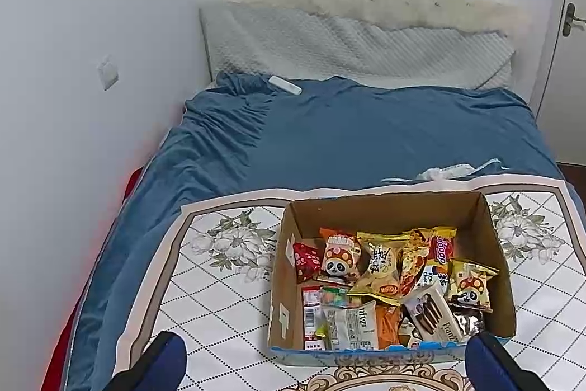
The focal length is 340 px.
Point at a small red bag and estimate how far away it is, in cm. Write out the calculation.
Pixel: (306, 261)
Opposite edges: (306, 245), (308, 280)
Size in the image = sqrt((308 - 306)**2 + (280 - 245)**2) = 35 px
True size ~ 6.1 cm
Depth = focal length * true size / size in the image = 340 * 6.1 / 35 = 59.3 cm
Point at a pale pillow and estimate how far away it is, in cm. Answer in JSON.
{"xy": [355, 48], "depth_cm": 138.5}
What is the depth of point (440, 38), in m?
1.291
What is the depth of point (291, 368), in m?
0.497
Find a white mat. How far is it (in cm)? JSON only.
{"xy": [221, 346], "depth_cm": 50.2}
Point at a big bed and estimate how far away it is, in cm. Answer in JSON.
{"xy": [378, 132], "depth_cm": 121.3}
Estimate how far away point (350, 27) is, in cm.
131.7
